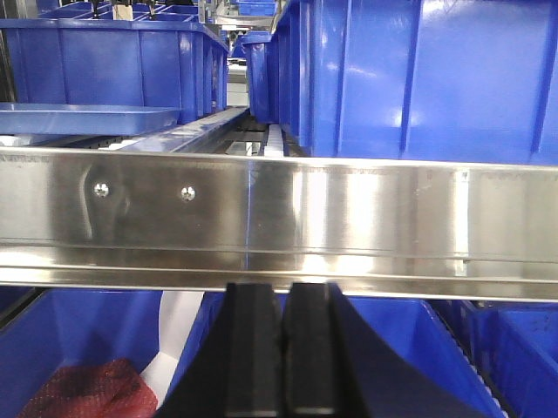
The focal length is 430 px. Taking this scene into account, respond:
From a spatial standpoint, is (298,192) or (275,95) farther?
(275,95)

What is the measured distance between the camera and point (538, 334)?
2.731 ft

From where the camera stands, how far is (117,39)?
69.7cm

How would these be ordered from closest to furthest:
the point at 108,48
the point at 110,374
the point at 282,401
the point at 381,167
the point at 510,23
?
1. the point at 282,401
2. the point at 381,167
3. the point at 510,23
4. the point at 108,48
5. the point at 110,374

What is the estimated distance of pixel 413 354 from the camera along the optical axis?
91.4cm

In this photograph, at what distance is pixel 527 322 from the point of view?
82.4 centimetres

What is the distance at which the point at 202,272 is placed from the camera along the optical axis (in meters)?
0.302

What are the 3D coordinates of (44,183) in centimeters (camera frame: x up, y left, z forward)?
(0.7, 15.0, 27.8)

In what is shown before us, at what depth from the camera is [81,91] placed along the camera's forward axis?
72.2 centimetres

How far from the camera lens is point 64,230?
0.953 ft

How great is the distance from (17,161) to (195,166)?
11.1cm

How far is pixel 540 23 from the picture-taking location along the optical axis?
347mm

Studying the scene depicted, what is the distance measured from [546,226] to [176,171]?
247 mm

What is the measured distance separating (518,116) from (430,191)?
0.149m

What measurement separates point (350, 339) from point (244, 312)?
0.025 m

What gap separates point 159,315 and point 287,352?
855mm

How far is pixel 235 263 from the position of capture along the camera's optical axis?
30.0cm

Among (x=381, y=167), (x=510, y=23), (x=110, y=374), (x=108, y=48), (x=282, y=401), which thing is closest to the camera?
(x=282, y=401)

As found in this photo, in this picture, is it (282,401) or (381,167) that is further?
(381,167)

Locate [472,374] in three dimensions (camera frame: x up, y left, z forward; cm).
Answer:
(-32.0, -34.6, 77.5)

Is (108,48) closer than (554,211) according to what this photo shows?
No

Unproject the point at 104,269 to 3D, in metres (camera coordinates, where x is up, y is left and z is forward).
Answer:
(-0.052, 0.121, 0.302)

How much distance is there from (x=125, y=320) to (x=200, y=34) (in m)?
0.574
